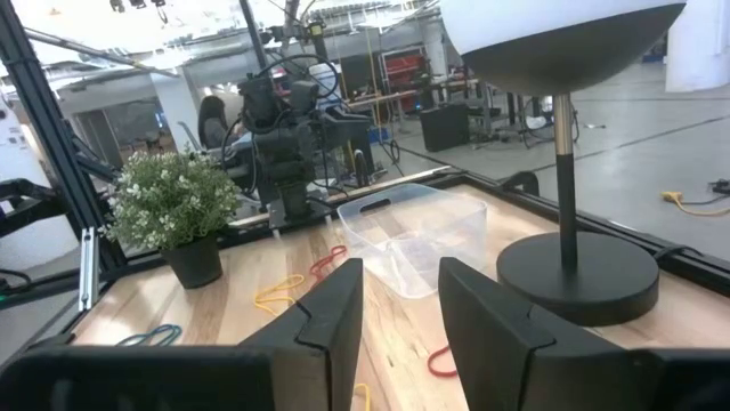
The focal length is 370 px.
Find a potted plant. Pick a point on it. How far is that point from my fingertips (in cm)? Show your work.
Where the fingertips would meet: pixel (402, 271), depth ≈ 10.9 cm
Potted plant: pixel (173, 198), depth ≈ 51.0 cm
Forward = object depth - fingertip depth = 51.0 - 10.9 = 40.1 cm
Right of the fingertips ≈ -27.6 cm
Down from the fingertips ≈ -3.2 cm
Total distance = sqrt(forward^2 + right^2 + down^2) = sqrt(40.1^2 + (-27.6)^2 + (-3.2)^2) = 48.8 cm
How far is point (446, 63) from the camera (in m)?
4.53
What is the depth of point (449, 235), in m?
0.41
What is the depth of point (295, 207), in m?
0.75
